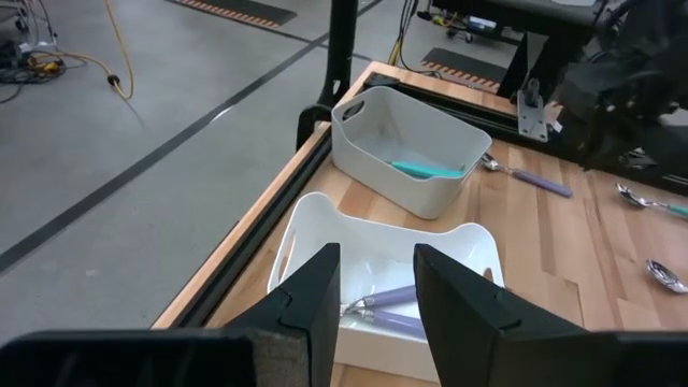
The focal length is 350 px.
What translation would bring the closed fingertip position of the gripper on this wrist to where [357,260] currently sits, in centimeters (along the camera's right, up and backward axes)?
(0.1, -5.1, -27.3)

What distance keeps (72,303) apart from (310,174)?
1161 millimetres

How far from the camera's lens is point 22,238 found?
4.256 feet

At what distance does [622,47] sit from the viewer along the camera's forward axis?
1.186 feet

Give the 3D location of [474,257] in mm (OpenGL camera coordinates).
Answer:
(128, -61, -348)

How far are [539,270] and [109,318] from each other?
4.173ft

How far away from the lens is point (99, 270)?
1.243m

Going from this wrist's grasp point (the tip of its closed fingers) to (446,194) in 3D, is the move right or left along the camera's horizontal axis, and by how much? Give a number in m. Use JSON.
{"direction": "right", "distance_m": 0.112}

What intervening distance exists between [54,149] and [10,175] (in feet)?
0.673

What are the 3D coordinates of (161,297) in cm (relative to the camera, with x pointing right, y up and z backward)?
(-64.1, -34.8, -119.7)

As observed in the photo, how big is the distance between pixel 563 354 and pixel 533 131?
661mm

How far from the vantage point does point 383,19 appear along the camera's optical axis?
3.588m

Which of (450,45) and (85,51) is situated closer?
(85,51)

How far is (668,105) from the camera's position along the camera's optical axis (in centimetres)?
34.5

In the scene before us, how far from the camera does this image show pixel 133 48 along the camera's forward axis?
2446 mm

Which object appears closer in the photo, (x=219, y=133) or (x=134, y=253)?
(x=134, y=253)

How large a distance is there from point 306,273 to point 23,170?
2043mm

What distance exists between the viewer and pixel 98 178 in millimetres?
1553

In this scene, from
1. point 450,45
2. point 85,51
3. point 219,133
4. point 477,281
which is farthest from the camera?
point 450,45

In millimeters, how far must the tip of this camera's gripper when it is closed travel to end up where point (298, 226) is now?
233

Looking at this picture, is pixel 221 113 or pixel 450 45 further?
pixel 450 45

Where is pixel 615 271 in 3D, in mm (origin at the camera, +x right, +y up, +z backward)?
(337, -94, -433)

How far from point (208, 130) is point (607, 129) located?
6.155 ft

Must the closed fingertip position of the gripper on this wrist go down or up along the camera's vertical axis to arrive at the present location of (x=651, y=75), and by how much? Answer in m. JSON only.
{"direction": "up", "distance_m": 0.137}

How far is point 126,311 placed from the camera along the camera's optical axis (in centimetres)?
114.9

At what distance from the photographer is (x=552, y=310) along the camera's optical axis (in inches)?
14.95

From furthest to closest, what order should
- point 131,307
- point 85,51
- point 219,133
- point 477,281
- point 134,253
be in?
point 85,51 → point 219,133 → point 134,253 → point 131,307 → point 477,281
